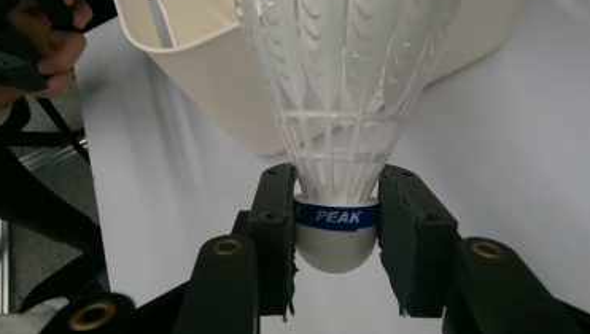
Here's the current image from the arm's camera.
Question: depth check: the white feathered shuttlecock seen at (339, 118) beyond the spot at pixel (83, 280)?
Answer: No.

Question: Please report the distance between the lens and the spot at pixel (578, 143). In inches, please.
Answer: About 9.8 in.

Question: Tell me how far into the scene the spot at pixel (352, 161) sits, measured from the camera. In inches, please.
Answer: About 3.0 in.

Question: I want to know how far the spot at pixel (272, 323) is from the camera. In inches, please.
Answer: About 9.7 in.

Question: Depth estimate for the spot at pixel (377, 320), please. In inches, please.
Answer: About 9.1 in.

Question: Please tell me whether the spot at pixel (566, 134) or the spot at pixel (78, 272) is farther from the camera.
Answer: The spot at pixel (78, 272).

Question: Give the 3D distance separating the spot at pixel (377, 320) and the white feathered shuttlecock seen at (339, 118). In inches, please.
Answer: About 8.0 in.

